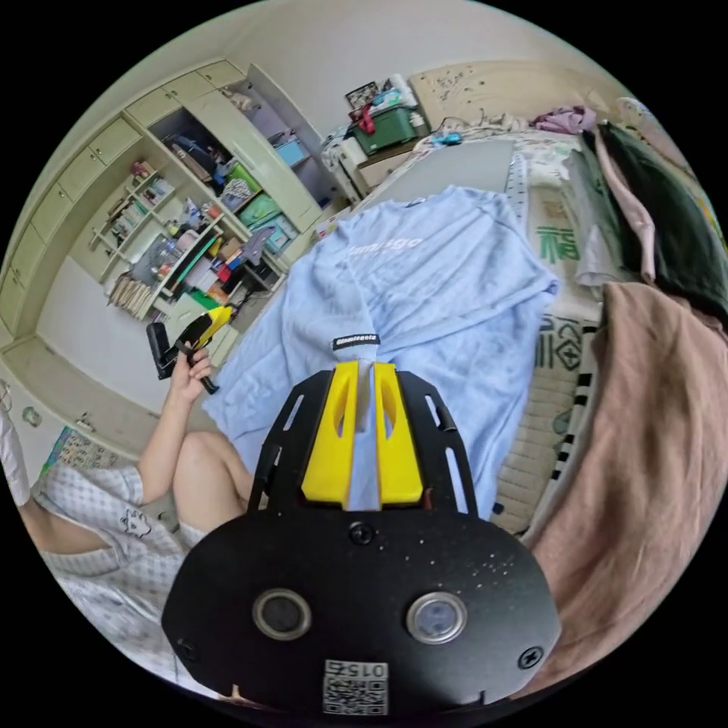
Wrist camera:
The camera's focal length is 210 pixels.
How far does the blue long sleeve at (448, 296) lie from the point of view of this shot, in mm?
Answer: around 268 mm
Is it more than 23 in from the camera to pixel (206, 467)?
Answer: nope
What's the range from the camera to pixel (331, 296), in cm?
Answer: around 41.0 cm
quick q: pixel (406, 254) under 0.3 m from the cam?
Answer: nope
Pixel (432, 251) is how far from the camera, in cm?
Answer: around 33.5 cm
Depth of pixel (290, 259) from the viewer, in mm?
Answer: around 2241 mm
